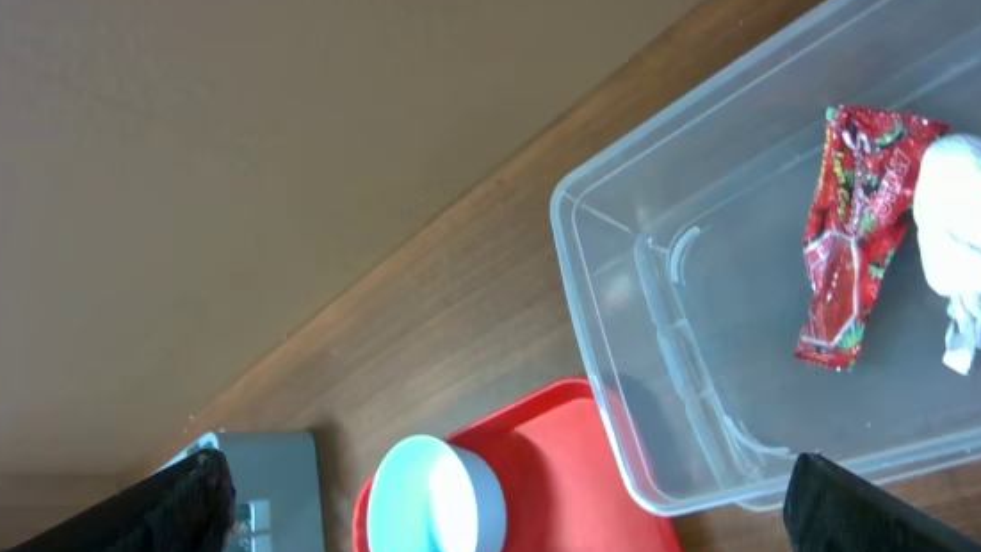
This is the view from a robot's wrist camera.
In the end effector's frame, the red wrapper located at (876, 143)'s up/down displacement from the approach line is 0.7 centimetres up.
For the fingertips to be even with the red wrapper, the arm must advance 22.5 centimetres.
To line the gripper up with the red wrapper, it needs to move 18.8 centimetres right.
